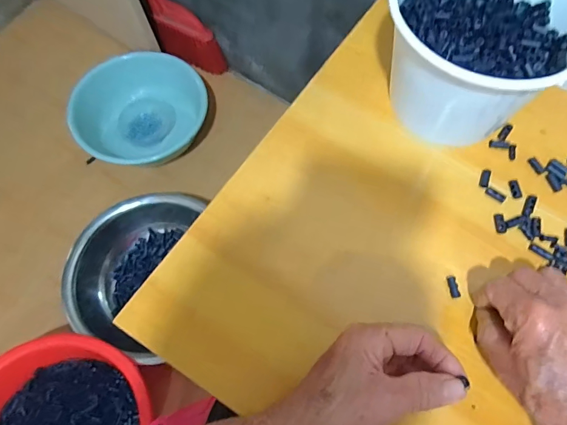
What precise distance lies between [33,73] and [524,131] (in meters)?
1.134

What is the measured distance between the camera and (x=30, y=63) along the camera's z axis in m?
1.062

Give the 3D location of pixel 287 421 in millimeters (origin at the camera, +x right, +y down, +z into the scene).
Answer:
(3, 125, 229)

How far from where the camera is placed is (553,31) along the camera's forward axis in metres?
0.344

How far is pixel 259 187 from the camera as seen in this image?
0.377 metres

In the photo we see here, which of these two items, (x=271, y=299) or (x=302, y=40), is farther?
(x=302, y=40)

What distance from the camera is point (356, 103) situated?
41.9 centimetres

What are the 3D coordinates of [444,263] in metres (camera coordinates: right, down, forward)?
(0.146, 0.046, 0.345)

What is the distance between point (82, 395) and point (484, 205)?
739 millimetres

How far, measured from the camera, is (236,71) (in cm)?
105.2

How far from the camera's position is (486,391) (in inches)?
11.82

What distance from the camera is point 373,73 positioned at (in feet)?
1.413

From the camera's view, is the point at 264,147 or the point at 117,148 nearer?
the point at 264,147

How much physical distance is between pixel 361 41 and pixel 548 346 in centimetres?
35.3

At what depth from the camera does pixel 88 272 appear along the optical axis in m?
0.793

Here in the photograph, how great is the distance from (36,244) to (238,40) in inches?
26.00

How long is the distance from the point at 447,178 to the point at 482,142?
5.6 centimetres

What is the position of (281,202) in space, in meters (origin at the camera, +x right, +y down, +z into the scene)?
(-0.001, -0.008, 0.373)

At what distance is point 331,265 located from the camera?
35.2cm

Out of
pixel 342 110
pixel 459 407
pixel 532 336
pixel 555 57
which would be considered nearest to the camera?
pixel 532 336

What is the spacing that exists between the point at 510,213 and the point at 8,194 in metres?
0.977

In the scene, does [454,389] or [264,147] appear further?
[264,147]

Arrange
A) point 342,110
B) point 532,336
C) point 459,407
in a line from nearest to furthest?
1. point 532,336
2. point 459,407
3. point 342,110
